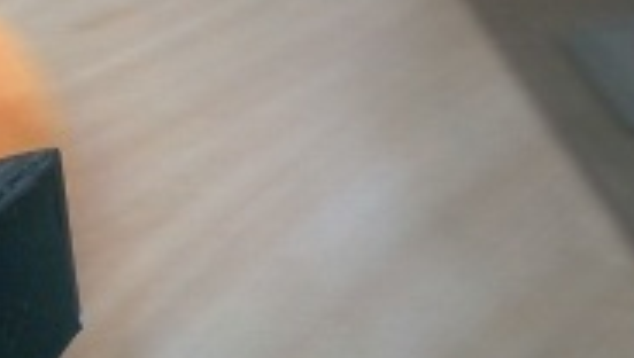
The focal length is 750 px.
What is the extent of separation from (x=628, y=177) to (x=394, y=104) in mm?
83

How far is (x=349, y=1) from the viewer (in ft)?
0.96

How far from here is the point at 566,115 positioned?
0.845 feet

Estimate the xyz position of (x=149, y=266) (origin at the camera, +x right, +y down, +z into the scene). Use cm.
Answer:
(-5.0, 2.6, 22.9)

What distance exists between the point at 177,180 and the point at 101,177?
2.5cm

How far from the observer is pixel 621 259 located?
22.6 cm

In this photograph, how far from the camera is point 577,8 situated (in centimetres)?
28.7

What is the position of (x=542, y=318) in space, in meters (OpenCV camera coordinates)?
(0.066, 0.041, 0.216)

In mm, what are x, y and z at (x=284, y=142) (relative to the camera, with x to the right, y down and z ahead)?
(-10, -12, 254)

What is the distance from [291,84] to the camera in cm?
26.8

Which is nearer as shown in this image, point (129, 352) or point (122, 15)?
point (129, 352)

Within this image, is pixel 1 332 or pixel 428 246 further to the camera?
pixel 428 246

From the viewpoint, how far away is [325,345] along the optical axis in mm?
214

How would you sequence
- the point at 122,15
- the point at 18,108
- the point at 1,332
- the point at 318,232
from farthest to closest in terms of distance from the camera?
the point at 122,15, the point at 318,232, the point at 18,108, the point at 1,332

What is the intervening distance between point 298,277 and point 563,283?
0.262ft

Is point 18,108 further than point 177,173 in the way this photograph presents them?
No

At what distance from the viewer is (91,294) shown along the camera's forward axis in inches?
8.86

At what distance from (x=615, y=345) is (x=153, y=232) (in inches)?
5.58

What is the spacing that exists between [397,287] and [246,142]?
7.2cm

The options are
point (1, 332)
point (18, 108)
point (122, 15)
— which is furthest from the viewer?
point (122, 15)

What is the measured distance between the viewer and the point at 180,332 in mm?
218

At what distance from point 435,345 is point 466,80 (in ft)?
0.33

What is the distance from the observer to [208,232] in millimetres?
235
